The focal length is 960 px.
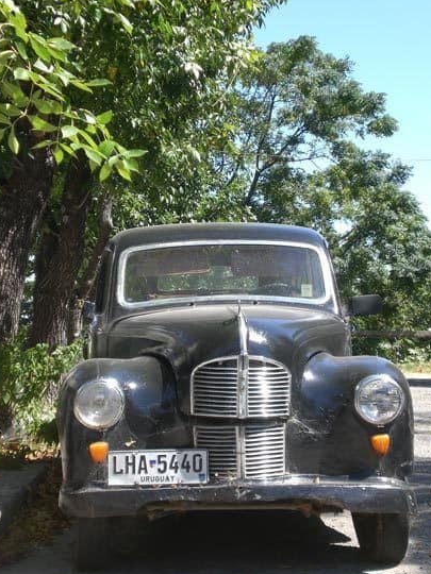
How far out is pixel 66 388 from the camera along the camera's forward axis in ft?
16.5

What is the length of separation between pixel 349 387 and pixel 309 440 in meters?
0.35

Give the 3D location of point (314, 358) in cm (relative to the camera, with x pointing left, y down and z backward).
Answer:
(-54, 40, -526)

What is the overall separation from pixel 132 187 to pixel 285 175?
20.0 m

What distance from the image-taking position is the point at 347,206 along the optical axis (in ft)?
103

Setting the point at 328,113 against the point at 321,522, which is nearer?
the point at 321,522

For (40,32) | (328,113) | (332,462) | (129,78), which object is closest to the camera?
(332,462)

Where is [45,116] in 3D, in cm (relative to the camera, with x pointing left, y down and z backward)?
(119, -120, -672)

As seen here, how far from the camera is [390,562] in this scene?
17.2ft

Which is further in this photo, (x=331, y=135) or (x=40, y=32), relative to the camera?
(x=331, y=135)

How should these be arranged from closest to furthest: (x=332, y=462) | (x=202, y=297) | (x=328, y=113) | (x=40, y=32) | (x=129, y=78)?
(x=332, y=462) < (x=202, y=297) < (x=40, y=32) < (x=129, y=78) < (x=328, y=113)

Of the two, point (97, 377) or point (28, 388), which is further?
point (28, 388)

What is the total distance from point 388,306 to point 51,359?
23.2 meters

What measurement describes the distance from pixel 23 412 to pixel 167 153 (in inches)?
169

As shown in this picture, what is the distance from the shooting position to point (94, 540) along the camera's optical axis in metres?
5.05

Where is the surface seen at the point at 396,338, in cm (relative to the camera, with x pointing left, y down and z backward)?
(-545, 156, -2880)

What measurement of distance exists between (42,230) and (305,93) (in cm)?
2146

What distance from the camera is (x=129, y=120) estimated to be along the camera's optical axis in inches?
406

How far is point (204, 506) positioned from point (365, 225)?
1073 inches

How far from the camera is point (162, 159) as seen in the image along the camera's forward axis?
1157 cm

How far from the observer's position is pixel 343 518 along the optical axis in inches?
258

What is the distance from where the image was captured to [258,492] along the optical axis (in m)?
4.81

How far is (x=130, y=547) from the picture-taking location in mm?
5704
